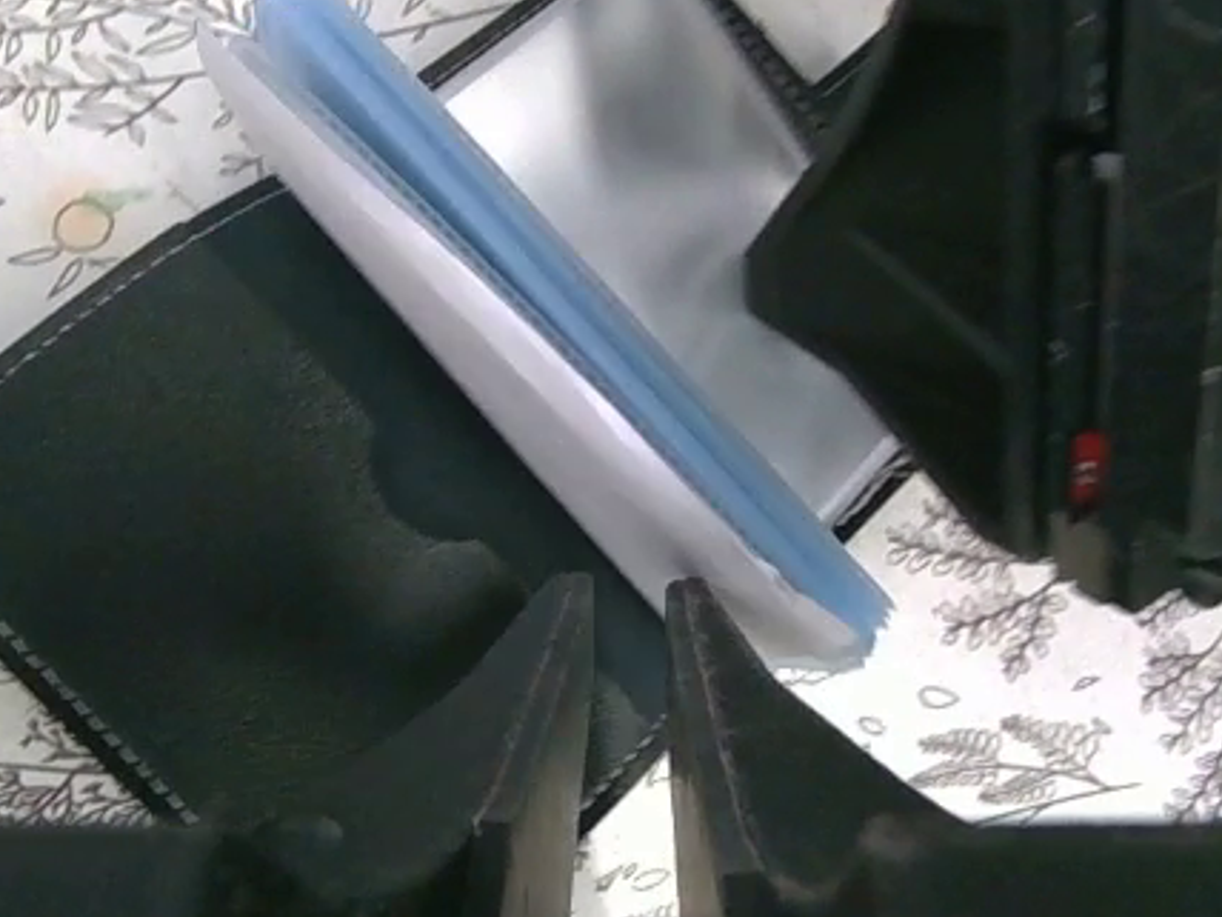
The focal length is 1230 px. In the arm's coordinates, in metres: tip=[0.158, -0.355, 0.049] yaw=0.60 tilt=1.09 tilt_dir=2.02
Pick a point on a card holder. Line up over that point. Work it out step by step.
Card holder: at (209, 504)
Spot straight below the gripper: (556, 626)
Gap right in the picture ≈ -0.053 m
Gap up in the picture ≈ 0.015 m
Picture right, in the arm's axes = (cos(yaw), sin(yaw)) = (cos(0.60), sin(0.60)) = (0.825, 0.565)
Picture up, in the arm's axes = (-sin(yaw), cos(yaw)) = (-0.565, 0.825)
Move = gap right · picture right + gap up · picture up = -0.053 · (0.825, 0.565) + 0.015 · (-0.565, 0.825) = (-0.052, -0.018) m
New position = tip + move = (0.158, -0.355) + (-0.052, -0.018) = (0.106, -0.373) m
Distance to move = √((-0.052)² + (-0.018)²) = 0.055 m
Already lined up (within 0.02 m)? 0.055 ≥ 0.02, so no
